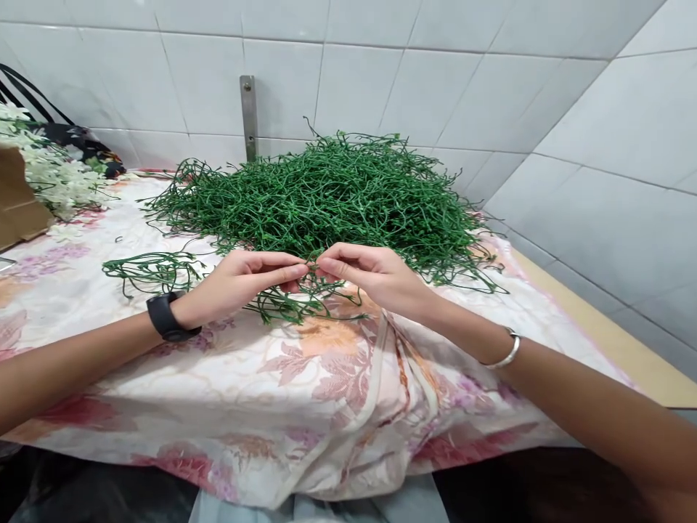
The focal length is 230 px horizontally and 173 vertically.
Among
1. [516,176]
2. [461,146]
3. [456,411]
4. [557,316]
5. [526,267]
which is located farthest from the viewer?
[516,176]

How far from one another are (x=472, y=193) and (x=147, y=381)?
34.38 inches

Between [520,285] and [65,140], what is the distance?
859 mm

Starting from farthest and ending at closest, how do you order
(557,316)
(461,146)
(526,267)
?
(461,146)
(526,267)
(557,316)

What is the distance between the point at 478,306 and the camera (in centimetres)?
31.0

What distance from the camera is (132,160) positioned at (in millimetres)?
489

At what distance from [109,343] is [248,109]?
618 millimetres

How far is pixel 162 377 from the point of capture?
0.16 metres

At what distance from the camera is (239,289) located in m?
0.17

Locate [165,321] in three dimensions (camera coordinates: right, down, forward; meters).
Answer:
(-0.135, 0.060, 0.145)

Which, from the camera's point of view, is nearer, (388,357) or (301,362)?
(301,362)

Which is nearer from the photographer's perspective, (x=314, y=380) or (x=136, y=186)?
(x=314, y=380)

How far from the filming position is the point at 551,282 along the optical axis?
0.40m

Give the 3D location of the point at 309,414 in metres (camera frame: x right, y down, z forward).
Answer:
(-0.036, 0.179, 0.204)

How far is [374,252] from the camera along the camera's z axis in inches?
7.87

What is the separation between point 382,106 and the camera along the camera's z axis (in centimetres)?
51.7

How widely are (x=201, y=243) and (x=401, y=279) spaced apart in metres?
0.30

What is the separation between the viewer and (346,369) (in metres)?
0.21

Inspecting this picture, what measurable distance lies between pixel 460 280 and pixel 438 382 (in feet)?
0.60

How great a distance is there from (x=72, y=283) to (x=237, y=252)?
9.42 inches

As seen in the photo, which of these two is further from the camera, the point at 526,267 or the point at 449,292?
the point at 526,267

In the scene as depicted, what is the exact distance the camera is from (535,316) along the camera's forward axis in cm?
32.2

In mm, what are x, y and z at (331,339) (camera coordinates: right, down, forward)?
(-18, 100, 224)
